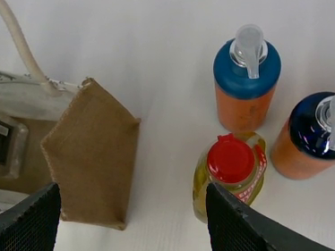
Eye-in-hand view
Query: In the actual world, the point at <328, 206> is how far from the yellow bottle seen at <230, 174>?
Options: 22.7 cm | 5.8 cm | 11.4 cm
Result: 22.7 cm
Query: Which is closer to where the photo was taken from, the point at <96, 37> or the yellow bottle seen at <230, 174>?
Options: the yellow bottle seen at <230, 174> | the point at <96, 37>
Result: the yellow bottle seen at <230, 174>
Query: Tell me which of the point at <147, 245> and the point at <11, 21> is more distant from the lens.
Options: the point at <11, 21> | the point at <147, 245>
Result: the point at <147, 245>
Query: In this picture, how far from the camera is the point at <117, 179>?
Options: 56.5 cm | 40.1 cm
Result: 40.1 cm
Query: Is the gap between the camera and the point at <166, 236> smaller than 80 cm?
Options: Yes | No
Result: Yes
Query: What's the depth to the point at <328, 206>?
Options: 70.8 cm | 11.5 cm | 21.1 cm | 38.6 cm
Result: 38.6 cm
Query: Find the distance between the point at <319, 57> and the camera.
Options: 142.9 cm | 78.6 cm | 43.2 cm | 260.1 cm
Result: 43.2 cm
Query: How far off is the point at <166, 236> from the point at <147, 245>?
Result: 2.5 cm
